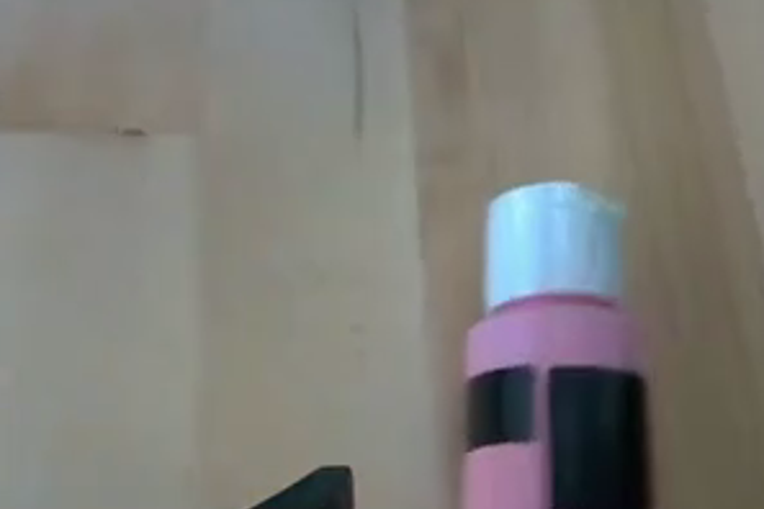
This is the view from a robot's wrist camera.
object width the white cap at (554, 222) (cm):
2.5
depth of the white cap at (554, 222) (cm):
15.1
